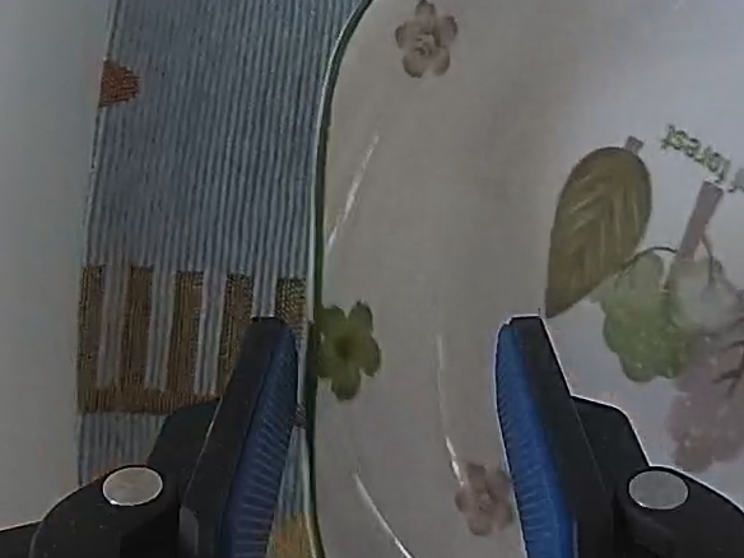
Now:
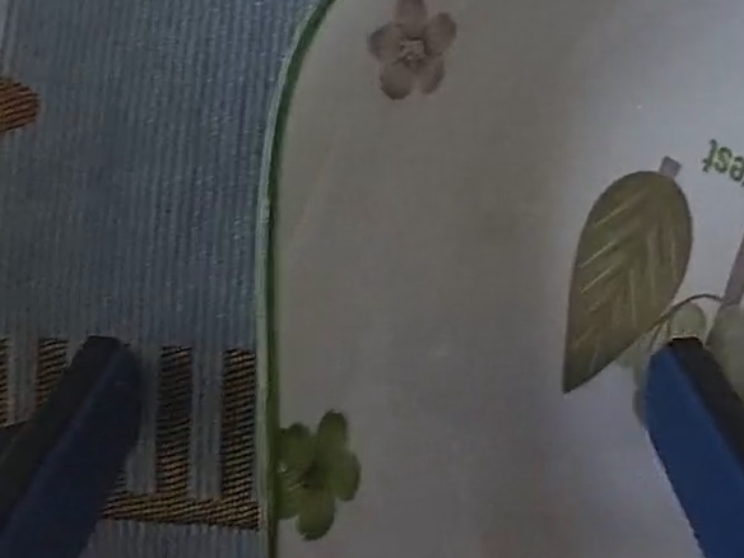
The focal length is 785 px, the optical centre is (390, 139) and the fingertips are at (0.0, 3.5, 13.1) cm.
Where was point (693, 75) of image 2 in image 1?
[654, 72]
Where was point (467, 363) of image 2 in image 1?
[467, 289]
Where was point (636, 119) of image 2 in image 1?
[606, 104]
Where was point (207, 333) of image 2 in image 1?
[265, 264]
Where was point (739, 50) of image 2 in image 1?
[693, 52]
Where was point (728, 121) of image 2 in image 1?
[683, 109]
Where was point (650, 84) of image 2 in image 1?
[618, 77]
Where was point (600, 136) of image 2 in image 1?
[576, 117]
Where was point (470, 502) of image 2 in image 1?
[469, 403]
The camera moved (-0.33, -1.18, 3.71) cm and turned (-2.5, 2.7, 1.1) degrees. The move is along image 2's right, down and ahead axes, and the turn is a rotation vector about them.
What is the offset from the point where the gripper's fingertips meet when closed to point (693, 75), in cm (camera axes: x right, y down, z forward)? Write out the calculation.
In image 1: (654, 72)
Lens distortion: large, but it has little effect on this depth
Without the rotation = (654, 72) rotated by (2.5, -2.7, -1.1) degrees = (613, 34)
Disparity in x = 613 − 693 = -80 px
Pixels from centre = 613 − 390 = 223 px
Depth = (focal length × move right − pixels from centre × move ahead) / disparity = (785 × (-0.33) − 223 × 3.71) / (-80) = (-259.05 − 827.33) / (-80) = -1086.38 / (-80) = 13.6 cm
Right of the camera ≈ 5.6 cm
Down from the camera ≈ -1.2 cm
From the fingertips = (right, down, depth) − fingertips = (5.6, -1.2, 13.6) − (0.0, 3.5, 13.1) = (5.6, -4.7, 0.5) cm
Would closing now pinch that exact spot? no
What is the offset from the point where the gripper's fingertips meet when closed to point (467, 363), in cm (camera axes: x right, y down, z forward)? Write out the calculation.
In image 1: (467, 289)
Lens distortion: small
Without the rotation = (467, 289) rotated by (2.5, -2.7, -1.1) degrees = (432, 252)
Disparity in y = 252 − 363 = -111 px
Pixels from centre = 252 − 139 = 113 px
Depth = (focal length × move down − pixels from centre × move ahead) / disparity = (785 × (-1.18) − 113 × 3.71) / (-111) = (-926.3 − 419.23) / (-111) = -1345.53 / (-111) = 12.1 cm
Right of the camera = (x − centre x) × depth / focal length = (467 − 390) × 12.1 / 785 = 1.2 cm
Down from the camera = (y − centre y) × depth / focal length = (363 − 139) × 12.1 / 785 = 3.5 cm
From the fingertips = (right, down, depth) − fingertips = (1.2, 3.5, 12.1) − (0.0, 3.5, 13.1) = (1.2, 0.0, -1.0) cm
Would closing now pinch that exact spot? yes
